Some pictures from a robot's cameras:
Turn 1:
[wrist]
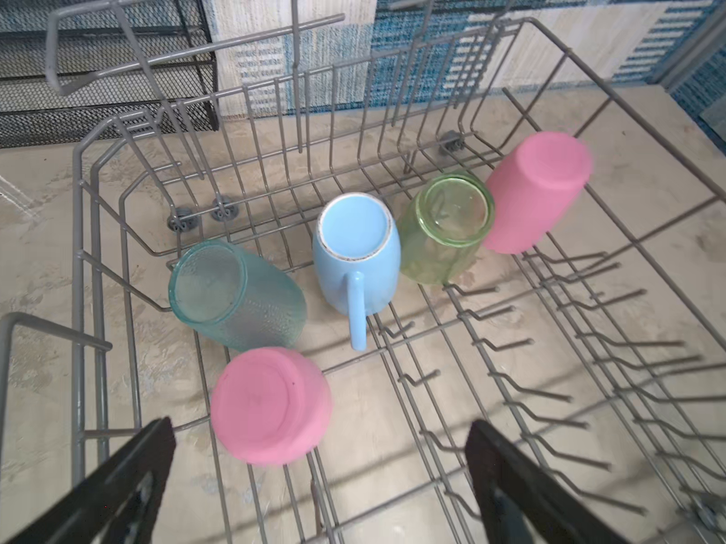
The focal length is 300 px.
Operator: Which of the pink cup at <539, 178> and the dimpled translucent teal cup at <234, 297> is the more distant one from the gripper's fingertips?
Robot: the pink cup
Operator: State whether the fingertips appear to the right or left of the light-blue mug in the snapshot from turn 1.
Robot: left
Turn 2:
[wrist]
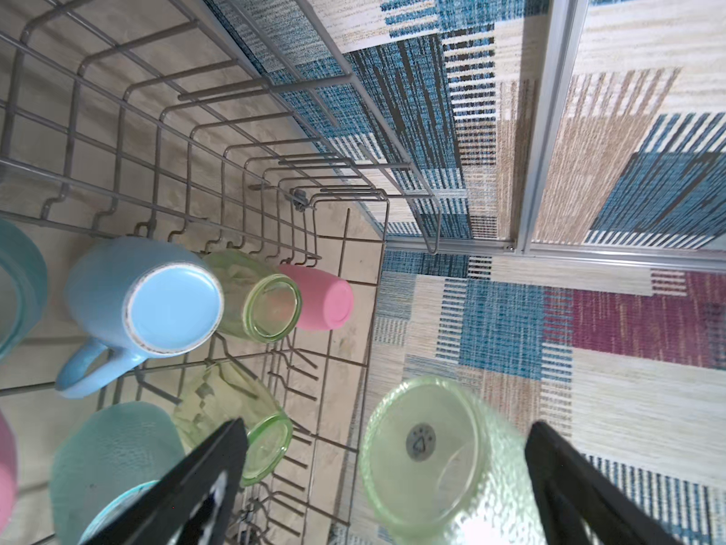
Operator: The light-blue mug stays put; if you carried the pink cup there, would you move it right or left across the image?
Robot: left
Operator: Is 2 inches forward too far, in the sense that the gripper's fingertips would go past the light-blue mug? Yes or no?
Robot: no
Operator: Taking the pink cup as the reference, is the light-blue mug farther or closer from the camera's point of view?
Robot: closer
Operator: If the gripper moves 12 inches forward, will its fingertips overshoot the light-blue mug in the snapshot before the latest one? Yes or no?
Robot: yes
